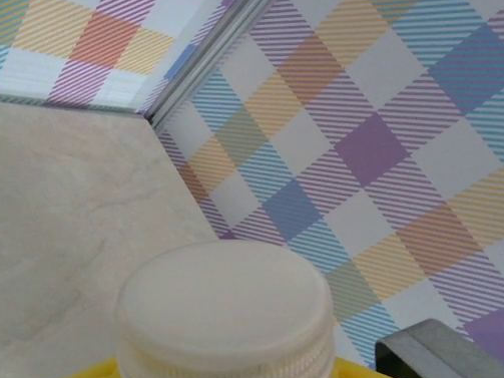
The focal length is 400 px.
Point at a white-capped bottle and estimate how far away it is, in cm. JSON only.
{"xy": [224, 310], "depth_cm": 6.5}
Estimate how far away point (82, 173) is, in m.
0.592
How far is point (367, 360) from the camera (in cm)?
70.3
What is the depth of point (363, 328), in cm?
69.6
